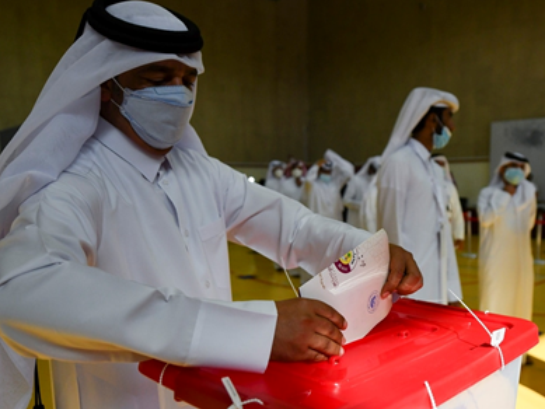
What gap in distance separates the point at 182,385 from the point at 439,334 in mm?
457

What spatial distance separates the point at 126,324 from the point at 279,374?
240 mm

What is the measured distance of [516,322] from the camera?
3.01 feet

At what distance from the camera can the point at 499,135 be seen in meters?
11.5

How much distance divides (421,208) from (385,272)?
2.29m

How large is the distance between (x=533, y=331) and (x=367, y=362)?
0.41 metres

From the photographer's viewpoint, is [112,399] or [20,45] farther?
[20,45]

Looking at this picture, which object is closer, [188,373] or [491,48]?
[188,373]

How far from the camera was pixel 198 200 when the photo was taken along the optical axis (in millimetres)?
1311

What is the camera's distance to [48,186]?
1002 mm

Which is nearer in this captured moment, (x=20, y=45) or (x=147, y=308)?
(x=147, y=308)

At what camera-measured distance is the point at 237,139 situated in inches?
595

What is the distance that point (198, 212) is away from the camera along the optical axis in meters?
1.29

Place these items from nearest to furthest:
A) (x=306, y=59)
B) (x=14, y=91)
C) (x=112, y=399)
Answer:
(x=112, y=399)
(x=14, y=91)
(x=306, y=59)

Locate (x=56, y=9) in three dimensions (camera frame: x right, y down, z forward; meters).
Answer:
(-5.00, -4.58, 12.06)

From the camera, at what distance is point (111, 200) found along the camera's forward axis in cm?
111

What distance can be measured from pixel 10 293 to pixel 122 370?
437mm

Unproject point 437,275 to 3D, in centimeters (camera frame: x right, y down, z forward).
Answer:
(110, 47, 309)

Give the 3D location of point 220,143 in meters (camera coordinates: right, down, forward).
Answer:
(-1.50, -1.82, 14.72)

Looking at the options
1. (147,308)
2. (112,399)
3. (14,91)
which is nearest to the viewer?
(147,308)

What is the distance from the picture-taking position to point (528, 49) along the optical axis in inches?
434

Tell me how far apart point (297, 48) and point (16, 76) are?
8844mm

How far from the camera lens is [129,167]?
1.21m
